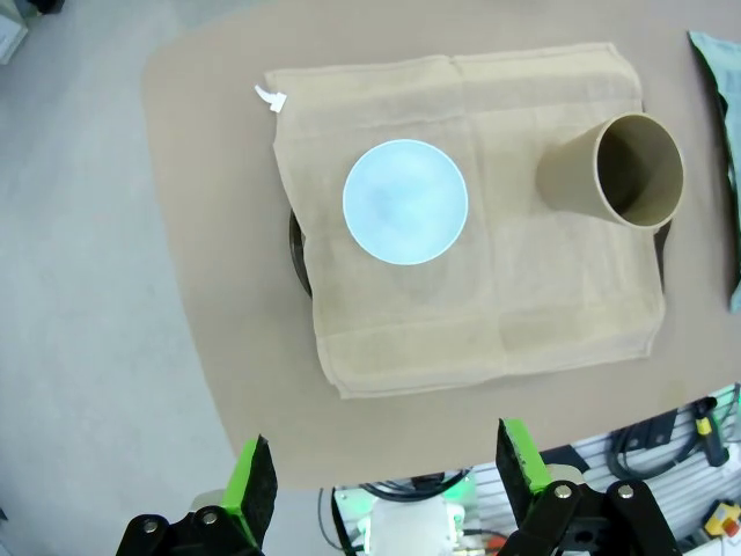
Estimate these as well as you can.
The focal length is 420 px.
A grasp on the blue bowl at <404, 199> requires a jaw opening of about 11.5 cm.
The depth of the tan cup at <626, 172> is 32.3 cm.
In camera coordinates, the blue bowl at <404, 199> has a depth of 38.9 cm.
